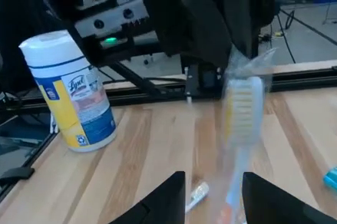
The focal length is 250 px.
From this vantage point, how far off is the tub at (x=71, y=91)?
I'd say 0.427 m.
What's the sideways correction so the jaws line up with the tub at (x=71, y=91)?
Probably 0.217 m to the left.
